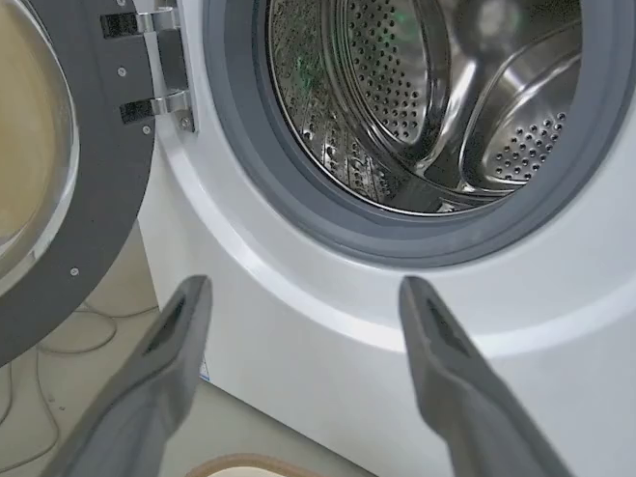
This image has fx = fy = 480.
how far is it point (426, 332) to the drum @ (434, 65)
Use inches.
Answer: 27.1 in.
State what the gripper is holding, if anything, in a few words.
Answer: Nothing; its jaws are open and empty.
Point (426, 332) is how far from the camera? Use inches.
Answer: 3.6 in.
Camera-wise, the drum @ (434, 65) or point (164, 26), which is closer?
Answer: Point (164, 26).
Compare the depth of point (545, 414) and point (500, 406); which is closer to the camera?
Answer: Point (500, 406).
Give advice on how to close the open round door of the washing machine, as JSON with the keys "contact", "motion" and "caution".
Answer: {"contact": "the outer rim of the door, on the side away from the hinge", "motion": "swing it around its hinge toward the opening, then push gently until it shuts", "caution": "keep the gripper clear of the hinge and the opening as the door closes"}
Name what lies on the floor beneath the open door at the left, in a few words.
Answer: A thin, pale cable.
